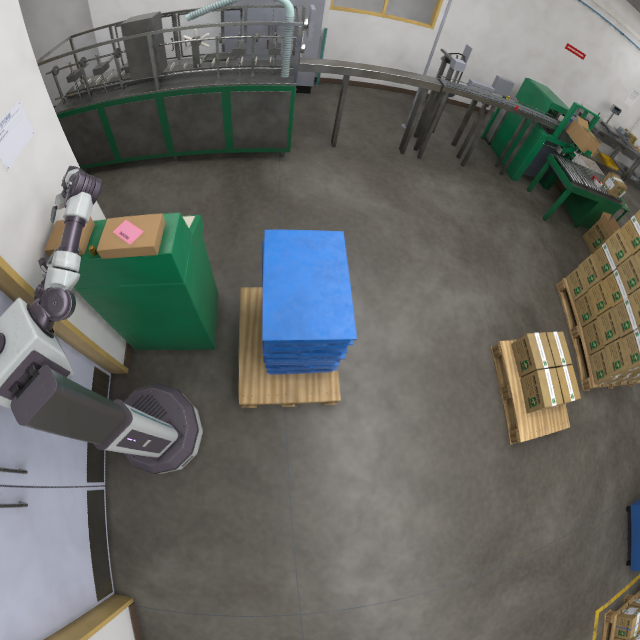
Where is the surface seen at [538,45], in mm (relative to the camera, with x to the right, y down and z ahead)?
(3351, -4210, 3007)

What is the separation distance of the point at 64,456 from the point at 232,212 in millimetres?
2254

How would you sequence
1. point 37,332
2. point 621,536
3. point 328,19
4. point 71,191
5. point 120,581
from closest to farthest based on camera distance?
point 37,332 < point 71,191 < point 120,581 < point 621,536 < point 328,19

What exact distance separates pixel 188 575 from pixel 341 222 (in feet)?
9.585

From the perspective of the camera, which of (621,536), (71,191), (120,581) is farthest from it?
(621,536)

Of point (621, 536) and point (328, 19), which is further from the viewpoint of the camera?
point (328, 19)

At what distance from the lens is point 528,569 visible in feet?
5.499

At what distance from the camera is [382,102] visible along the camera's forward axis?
12.837 ft

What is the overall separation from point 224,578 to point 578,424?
306.7cm

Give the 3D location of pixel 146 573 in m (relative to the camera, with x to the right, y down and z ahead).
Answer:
(-1.102, 1.610, 1.457)

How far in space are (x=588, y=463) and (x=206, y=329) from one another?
333.5cm

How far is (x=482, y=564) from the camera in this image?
5.585 ft

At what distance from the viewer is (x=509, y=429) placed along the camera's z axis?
2.141m

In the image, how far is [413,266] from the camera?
8.778ft

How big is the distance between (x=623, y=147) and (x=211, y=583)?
27.973 feet

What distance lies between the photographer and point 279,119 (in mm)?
2600

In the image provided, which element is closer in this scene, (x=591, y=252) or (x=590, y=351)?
(x=590, y=351)

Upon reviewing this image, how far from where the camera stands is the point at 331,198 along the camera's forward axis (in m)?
2.894

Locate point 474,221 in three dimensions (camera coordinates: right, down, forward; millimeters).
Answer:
(1591, -1015, 3049)

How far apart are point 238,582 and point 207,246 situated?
8.012 ft

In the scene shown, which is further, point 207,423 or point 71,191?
point 207,423

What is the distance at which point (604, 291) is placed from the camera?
2222 millimetres

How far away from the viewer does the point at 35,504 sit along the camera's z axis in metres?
0.942
